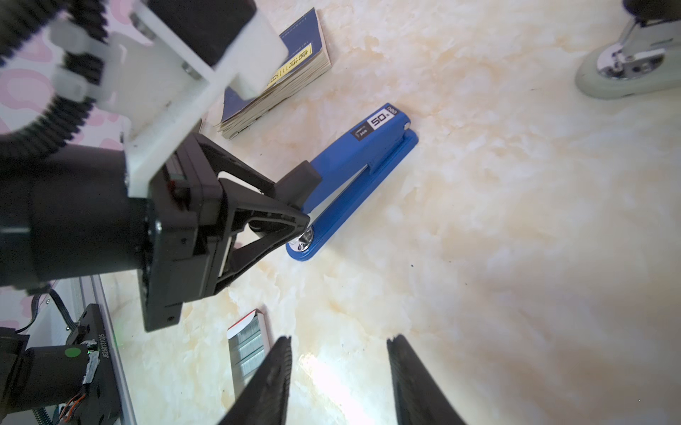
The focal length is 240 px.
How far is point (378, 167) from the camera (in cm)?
20.4
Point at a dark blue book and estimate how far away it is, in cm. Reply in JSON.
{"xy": [308, 62], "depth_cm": 29.0}
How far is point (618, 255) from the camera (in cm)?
12.8
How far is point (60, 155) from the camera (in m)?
0.095
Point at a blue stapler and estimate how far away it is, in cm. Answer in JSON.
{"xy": [360, 158], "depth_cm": 18.3}
